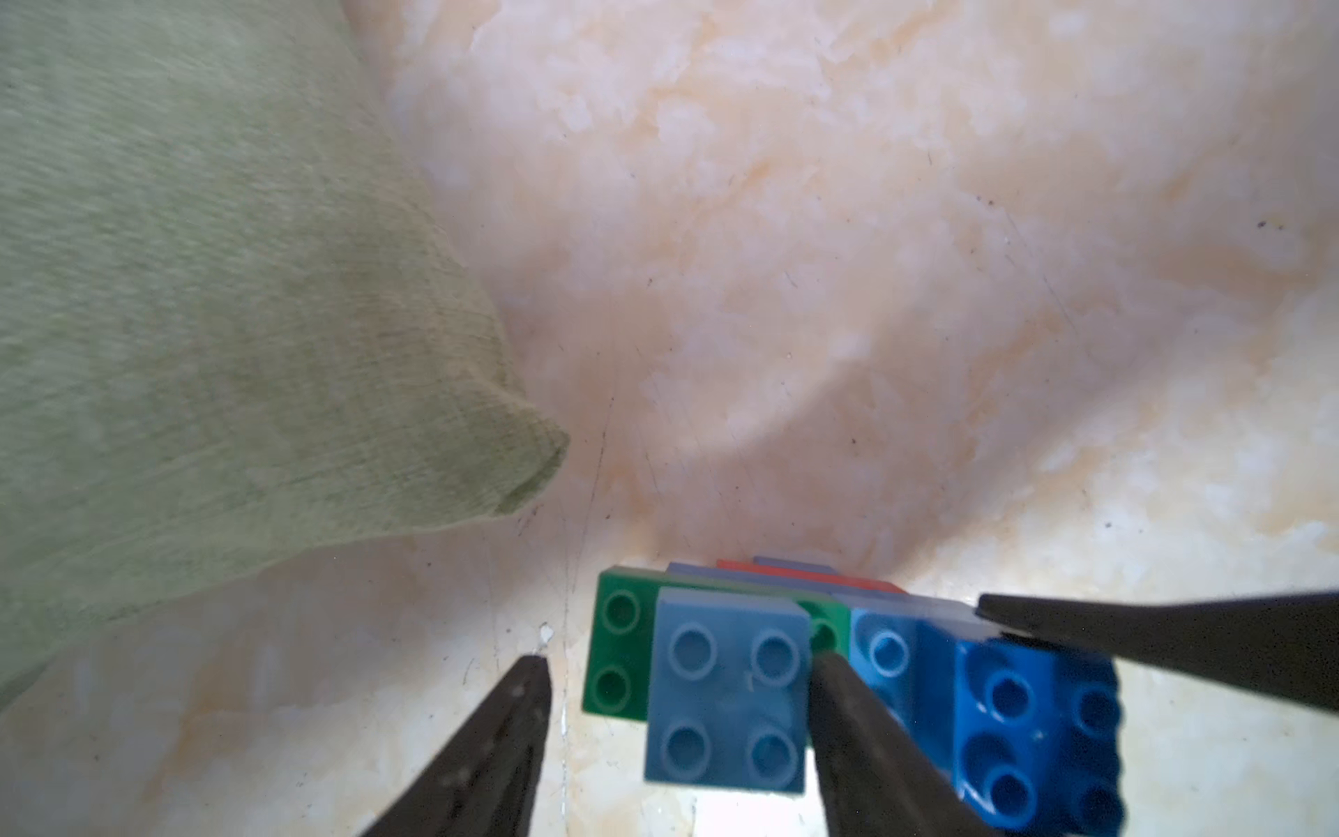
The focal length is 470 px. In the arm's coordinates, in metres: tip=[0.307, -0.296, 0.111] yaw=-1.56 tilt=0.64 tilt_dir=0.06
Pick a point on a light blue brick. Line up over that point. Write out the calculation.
Light blue brick: pixel (727, 694)
Going straight down, the gripper lands at: (677, 679)
Error right in the picture: about 0.010 m
Error up in the picture: about -0.001 m
Picture right, in the arm's axes = (cos(yaw), sin(yaw)) = (cos(-1.56), sin(-1.56)) = (0.011, -1.000)
Picture up, in the arm's axes = (-sin(yaw), cos(yaw)) = (1.000, 0.011)
Move = error right * picture right + error up * picture up = 0.010 * (0.011, -1.000) + (-0.001) * (1.000, 0.011) = (-0.001, -0.010) m
Target = tip + move = (0.307, -0.296) + (-0.001, -0.010) = (0.306, -0.306) m
Length of the move = sqrt((-0.001)^2 + (-0.010)^2) = 0.010 m
Lined up before moving (within 0.02 m)? 0.010 < 0.02, so yes
